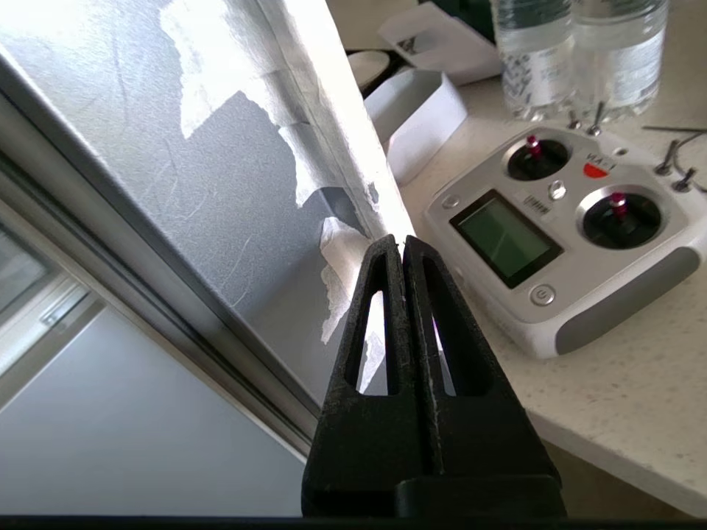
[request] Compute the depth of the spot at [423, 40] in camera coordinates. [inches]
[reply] 22 in or so.
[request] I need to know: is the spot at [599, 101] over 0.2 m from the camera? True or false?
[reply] true
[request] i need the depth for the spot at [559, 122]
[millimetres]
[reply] 445 mm, roughly.
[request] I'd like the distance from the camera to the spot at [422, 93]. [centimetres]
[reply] It's about 53 cm away.
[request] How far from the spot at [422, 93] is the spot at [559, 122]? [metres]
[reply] Just about 0.16 m.
